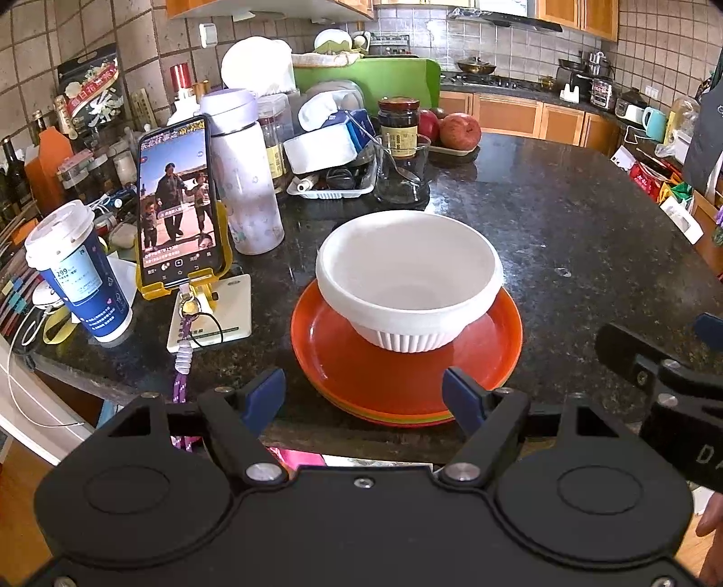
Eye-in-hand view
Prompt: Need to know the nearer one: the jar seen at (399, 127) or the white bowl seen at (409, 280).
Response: white bowl

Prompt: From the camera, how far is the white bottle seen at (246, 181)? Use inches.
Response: 13.3

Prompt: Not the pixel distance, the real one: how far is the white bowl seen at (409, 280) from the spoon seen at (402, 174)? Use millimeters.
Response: 246

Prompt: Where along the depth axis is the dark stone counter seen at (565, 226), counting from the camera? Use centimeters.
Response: 42.0

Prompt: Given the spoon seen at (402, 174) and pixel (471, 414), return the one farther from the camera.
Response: spoon seen at (402, 174)

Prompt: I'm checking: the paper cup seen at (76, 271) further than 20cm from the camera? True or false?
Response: True

